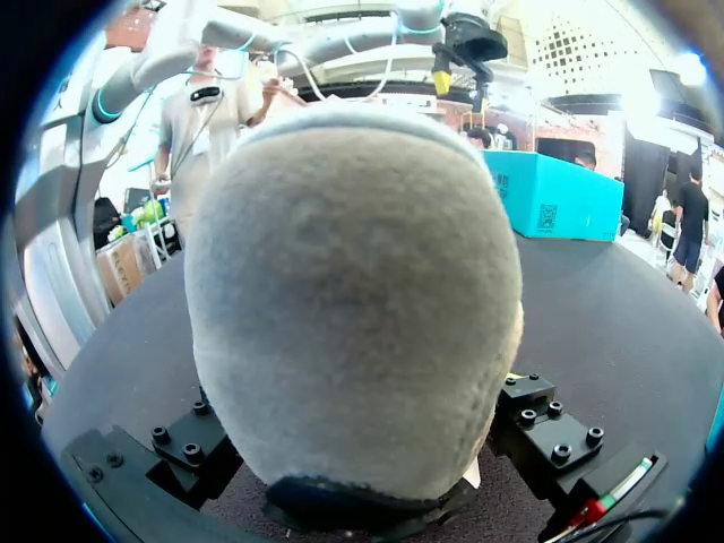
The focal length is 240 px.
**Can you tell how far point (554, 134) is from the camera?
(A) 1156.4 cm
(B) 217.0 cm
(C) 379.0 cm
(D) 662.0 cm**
C

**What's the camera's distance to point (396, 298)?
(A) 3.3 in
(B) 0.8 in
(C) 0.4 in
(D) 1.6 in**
D

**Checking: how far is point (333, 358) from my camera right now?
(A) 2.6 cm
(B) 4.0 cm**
B

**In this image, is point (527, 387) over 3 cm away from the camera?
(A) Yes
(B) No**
A

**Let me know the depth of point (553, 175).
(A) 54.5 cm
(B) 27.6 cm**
B

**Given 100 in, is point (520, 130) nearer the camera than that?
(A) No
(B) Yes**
A

